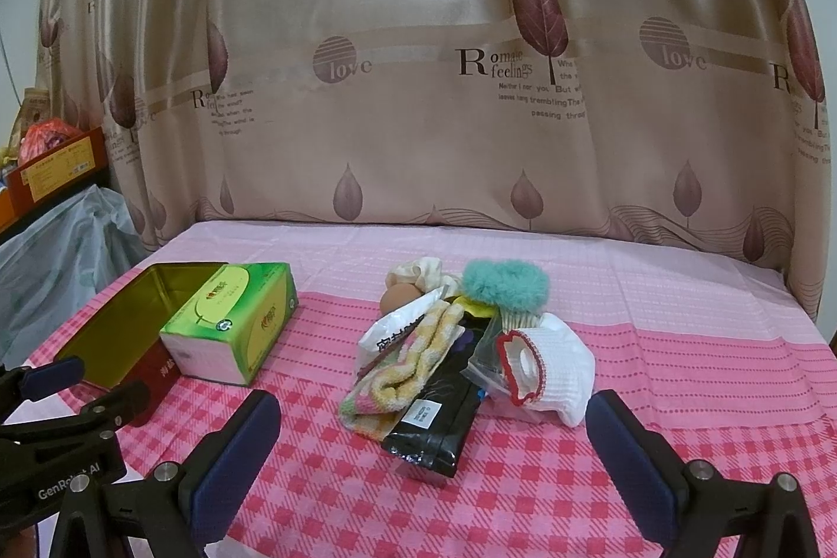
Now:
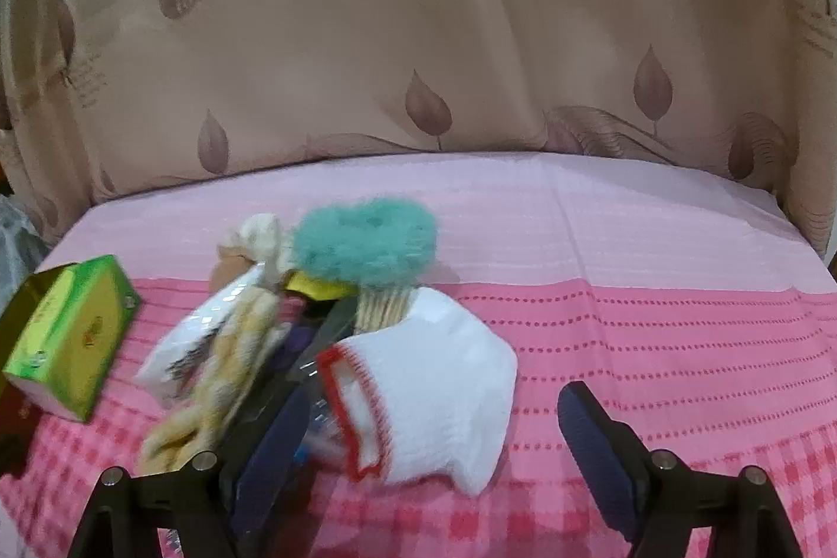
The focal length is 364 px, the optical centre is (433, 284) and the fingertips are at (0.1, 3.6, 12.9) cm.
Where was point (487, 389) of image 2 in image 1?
[584, 366]
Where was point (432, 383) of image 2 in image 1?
[561, 355]
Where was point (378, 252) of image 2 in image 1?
[522, 290]
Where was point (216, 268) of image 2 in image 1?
[390, 289]
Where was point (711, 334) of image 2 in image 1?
[713, 362]
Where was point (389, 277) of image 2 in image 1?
[525, 306]
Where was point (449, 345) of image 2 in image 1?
[565, 343]
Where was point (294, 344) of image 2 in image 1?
[465, 339]
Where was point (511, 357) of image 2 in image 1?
[592, 356]
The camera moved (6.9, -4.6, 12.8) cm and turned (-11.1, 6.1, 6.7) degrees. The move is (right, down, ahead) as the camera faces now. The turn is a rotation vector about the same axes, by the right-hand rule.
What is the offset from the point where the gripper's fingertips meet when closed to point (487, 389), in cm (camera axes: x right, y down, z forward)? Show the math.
Match in image 1: (584, 366)
Lens distortion: small
With the camera's turn undone = (584, 366) rotated by (11.1, -6.1, -6.7) degrees = (542, 278)
Shift in y = 278 − 389 = -111 px
Pixels from centre = 278 − 284 = -6 px
Depth = (focal length × move down − pixels from centre × move ahead) ÷ shift = (364 × (-4.6) − (-6) × 12.8) ÷ (-111) = (-1674.4 − (-76.8)) ÷ (-111) = -1597.6 ÷ (-111) = 14.4 cm
Right of the camera ≈ 2.2 cm
Down from the camera ≈ 4.3 cm
Offset = (right, down, depth) − fingertips = (2.2, 4.3, 14.4) − (0.1, 3.6, 12.9) = (2.1, 0.7, 1.5) cm
Would closing now pinch that exact spot? maybe
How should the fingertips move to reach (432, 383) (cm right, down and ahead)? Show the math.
Match in image 1: (561, 355)
Lens distortion: small
With the camera's turn undone = (561, 355) rotated by (11.1, -6.1, -6.7) degrees = (520, 270)
Shift in y = 270 − 383 = -113 px
Pixels from centre = 270 − 284 = -14 px
Depth = (focal length × move down − pixels from centre × move ahead) ÷ shift = (364 × (-4.6) − (-14) × 12.8) ÷ (-113) = (-1674.4 − (-179.2)) ÷ (-113) = -1495.2 ÷ (-113) = 13.2 cm
Right of the camera = (x − centre x) × depth ÷ focal length = (432 − 433) × 13.2 ÷ 364 = 0.0 cm
Down from the camera = (y − centre y) × depth ÷ focal length = (383 − 284) × 13.2 ÷ 364 = 3.6 cm
Offset = (right, down, depth) − fingertips = (0.0, 3.6, 13.2) − (0.1, 3.6, 12.9) = (-0.1, 0.0, 0.3) cm
Would closing now pinch that exact spot? yes
